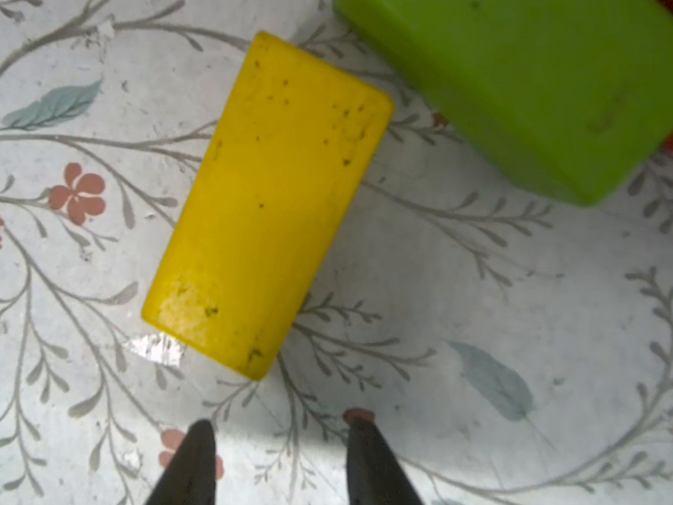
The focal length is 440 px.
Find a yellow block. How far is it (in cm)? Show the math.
Location: (303, 119)
Endpoints: (198, 176), (331, 240)
Apparent span = √((331 − 198)² + (240 − 176)²) = 148 px
Physical span ≈ 2.8 cm
Distance from the camera = focal length × physical span / apparent span = 440 × 2.8 / 148 = 8.3 cm
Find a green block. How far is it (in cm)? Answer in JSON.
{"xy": [538, 46], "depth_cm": 7.4}
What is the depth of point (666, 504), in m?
0.111
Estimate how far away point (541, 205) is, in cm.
10.5
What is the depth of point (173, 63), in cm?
10.9
